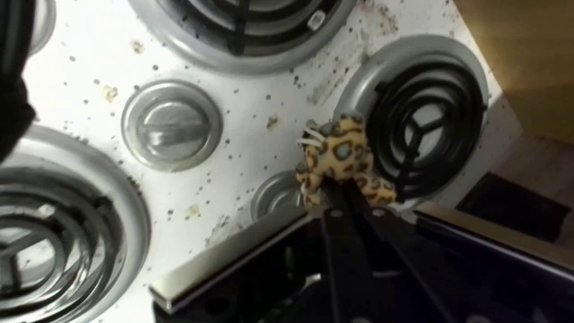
Need depth of the point at 77,156 from the camera. I need it in cm. Round it. Digits only.
Answer:
17
Which is farther from the spot the photo was taken from, the point at 30,91 or the point at 41,275?
Answer:
point at 41,275
how far away is the point at 343,248 from the camera in this shot
I need it in cm. Round it. Digits only.
Answer:
10
In this image, which is closer: the point at 143,183 or the point at 204,27?
Answer:
point at 204,27
please estimate depth for the point at 74,139
I need it in cm. Round it. Digits only.
Answer:
17
